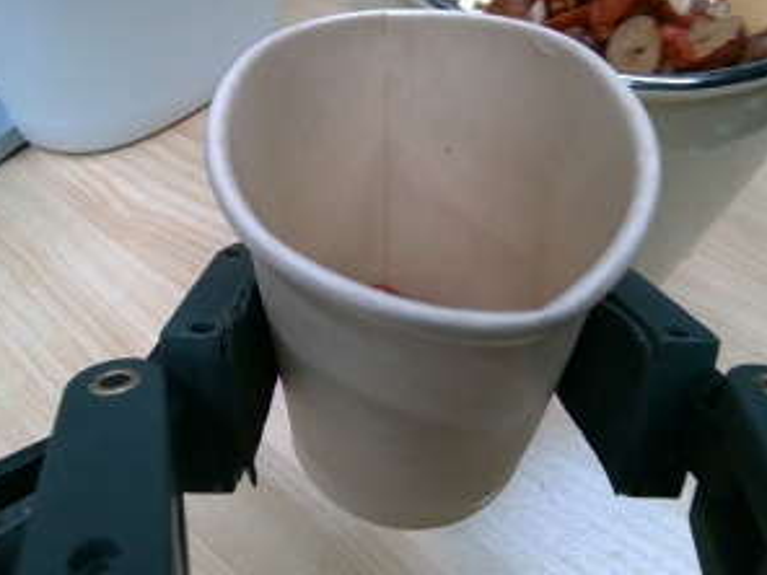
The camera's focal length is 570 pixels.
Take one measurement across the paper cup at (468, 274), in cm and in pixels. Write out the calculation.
Actual size ≈ 7.4 cm
Opposite edges: (385, 12), (525, 452)
Apparent size = √((525 - 385)² + (452 - 12)²) = 462 px
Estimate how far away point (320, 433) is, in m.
0.087
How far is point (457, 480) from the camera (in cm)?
8.6
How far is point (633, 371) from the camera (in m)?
0.075
